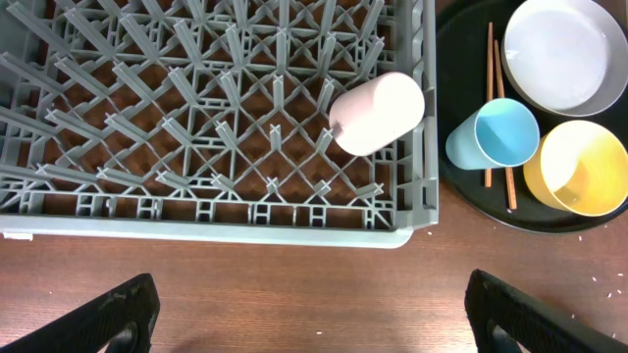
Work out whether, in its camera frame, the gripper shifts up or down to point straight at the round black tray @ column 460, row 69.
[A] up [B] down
[A] up
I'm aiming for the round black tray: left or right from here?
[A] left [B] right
[B] right
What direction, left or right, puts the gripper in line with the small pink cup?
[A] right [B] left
[A] right
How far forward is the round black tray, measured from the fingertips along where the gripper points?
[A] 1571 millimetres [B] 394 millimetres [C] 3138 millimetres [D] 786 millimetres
[B] 394 millimetres
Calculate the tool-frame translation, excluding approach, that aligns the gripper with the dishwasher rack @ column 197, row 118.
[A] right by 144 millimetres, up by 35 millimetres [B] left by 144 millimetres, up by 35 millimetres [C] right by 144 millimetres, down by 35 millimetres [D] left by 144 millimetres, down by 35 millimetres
[D] left by 144 millimetres, down by 35 millimetres
